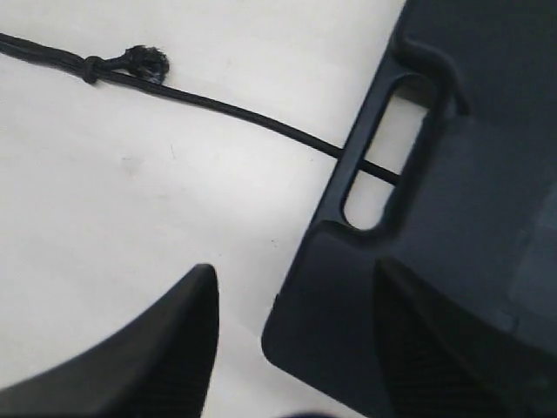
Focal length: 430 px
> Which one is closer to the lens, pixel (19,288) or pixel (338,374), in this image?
pixel (338,374)
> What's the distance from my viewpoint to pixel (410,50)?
approx. 23.2 centimetres
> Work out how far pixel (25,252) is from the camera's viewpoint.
approx. 32.6 centimetres
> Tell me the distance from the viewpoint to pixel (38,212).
approx. 32.8 centimetres
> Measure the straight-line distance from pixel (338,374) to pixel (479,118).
approx. 15.3 centimetres
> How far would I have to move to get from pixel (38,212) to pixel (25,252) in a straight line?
approx. 3.1 centimetres
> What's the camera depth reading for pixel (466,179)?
approx. 22.2 centimetres
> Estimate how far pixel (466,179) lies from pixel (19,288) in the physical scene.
approx. 31.7 centimetres
